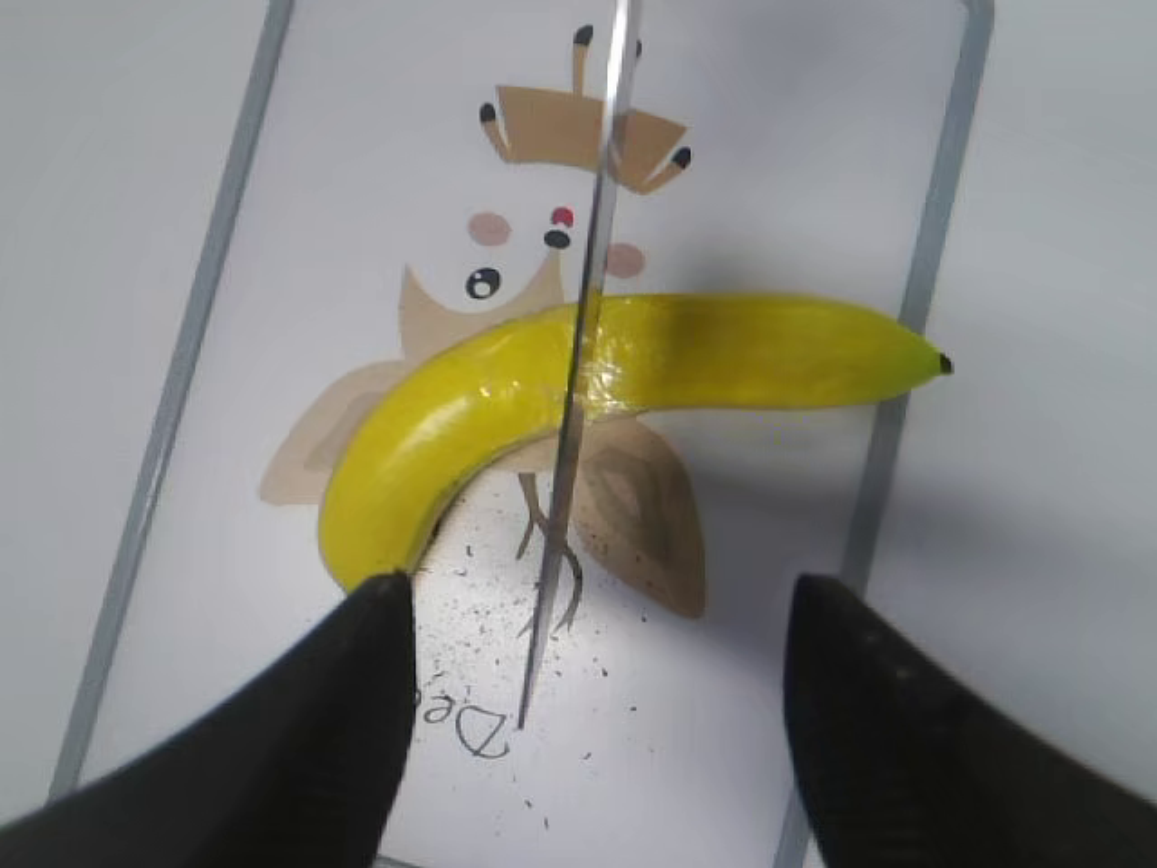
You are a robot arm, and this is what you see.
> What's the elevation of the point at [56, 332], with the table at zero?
~0.0 cm
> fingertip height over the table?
~15.2 cm
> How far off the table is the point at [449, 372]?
~3.8 cm
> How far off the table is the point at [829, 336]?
~3.9 cm
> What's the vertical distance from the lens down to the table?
~27.3 cm
